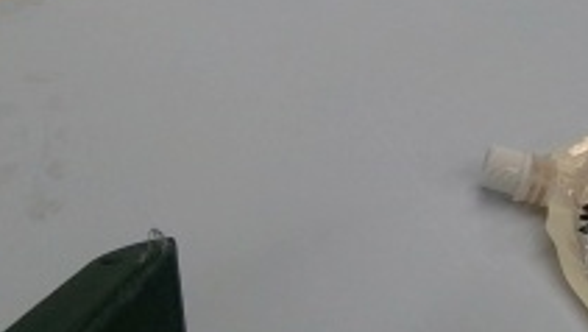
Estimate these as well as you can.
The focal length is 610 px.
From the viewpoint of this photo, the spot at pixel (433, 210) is 232 mm away.
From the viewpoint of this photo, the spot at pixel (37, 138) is 273 mm away.
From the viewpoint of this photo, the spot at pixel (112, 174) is 254 mm away.
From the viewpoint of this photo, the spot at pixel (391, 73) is 305 mm away.
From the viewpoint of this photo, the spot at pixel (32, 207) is 242 mm away.
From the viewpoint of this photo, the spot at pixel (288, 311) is 200 mm away.
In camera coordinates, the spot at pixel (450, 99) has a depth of 289 mm.
